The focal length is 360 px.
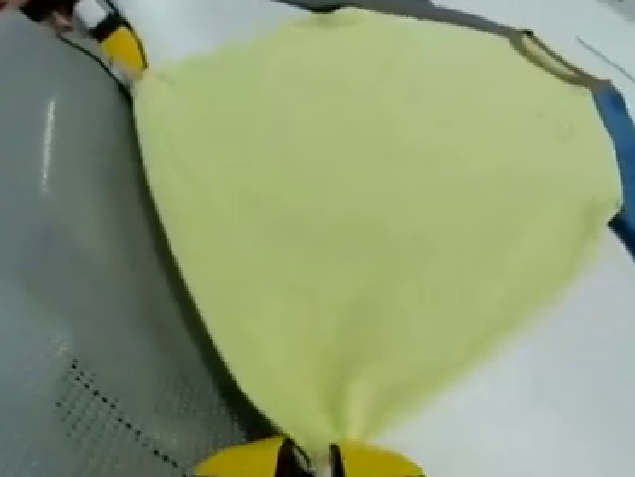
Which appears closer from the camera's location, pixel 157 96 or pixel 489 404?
pixel 489 404

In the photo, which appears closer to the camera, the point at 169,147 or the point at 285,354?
the point at 285,354

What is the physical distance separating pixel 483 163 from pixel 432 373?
0.437 feet

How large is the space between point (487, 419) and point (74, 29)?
0.448 meters

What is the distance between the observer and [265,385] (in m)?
0.143

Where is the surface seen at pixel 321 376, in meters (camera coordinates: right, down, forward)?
(0.002, 0.057, 0.143)

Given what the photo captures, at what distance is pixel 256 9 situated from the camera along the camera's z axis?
414mm

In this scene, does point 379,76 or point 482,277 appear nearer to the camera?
point 482,277

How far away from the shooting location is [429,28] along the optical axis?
33.7cm

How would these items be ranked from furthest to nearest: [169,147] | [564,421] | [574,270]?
[169,147] → [574,270] → [564,421]

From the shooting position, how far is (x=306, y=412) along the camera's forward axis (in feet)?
0.441

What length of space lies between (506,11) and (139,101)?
51.2 cm

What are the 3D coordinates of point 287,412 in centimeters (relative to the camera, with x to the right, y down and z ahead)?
(-1.2, 7.0, 13.4)

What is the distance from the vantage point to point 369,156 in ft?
0.710

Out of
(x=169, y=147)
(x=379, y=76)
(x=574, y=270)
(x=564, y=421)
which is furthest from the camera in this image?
(x=379, y=76)

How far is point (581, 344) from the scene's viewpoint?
140mm

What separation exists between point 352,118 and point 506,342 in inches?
6.66

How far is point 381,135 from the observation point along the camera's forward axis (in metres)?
0.226

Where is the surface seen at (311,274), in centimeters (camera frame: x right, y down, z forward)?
(-0.3, 1.7, 17.1)

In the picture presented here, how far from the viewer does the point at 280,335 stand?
0.509ft

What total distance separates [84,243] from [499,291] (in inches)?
9.75

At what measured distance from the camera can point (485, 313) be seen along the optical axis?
153 mm

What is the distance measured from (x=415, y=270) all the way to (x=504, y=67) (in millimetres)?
253
